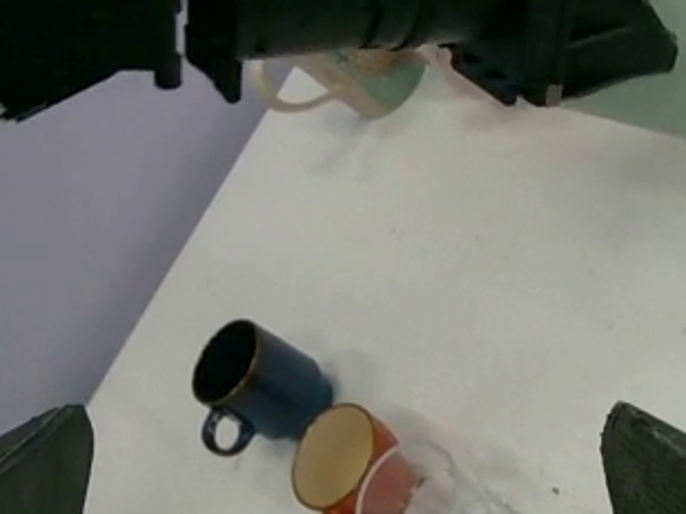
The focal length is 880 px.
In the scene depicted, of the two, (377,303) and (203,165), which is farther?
(203,165)

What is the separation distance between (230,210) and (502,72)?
532 mm

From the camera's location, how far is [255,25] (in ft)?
0.934

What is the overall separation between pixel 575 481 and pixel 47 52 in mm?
324

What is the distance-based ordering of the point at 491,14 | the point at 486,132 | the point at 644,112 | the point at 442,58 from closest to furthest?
the point at 491,14, the point at 644,112, the point at 486,132, the point at 442,58

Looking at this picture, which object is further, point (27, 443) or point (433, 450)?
point (433, 450)

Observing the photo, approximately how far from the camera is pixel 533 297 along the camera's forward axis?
1.735ft

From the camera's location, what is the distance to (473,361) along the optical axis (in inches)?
21.05

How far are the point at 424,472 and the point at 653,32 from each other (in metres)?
0.269

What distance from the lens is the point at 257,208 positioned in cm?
81.0

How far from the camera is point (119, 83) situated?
2.788ft

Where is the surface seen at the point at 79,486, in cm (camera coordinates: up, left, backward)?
(-3.7, 4.2, -13.9)

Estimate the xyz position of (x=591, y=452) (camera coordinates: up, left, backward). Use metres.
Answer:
(-0.101, -0.128, -0.447)

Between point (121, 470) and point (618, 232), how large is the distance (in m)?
0.464

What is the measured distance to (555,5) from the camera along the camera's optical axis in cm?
31.6

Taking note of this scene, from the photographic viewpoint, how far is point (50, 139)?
2.695 feet

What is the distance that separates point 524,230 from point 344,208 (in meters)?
0.193

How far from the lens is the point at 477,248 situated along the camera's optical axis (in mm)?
583

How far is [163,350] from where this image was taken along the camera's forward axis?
2.612 feet

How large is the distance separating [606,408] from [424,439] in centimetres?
12.1

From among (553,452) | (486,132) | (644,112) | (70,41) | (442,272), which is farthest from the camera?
(486,132)

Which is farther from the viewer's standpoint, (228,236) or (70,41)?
(228,236)

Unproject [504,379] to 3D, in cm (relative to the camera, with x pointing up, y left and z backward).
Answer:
(-7.2, -9.5, -51.1)
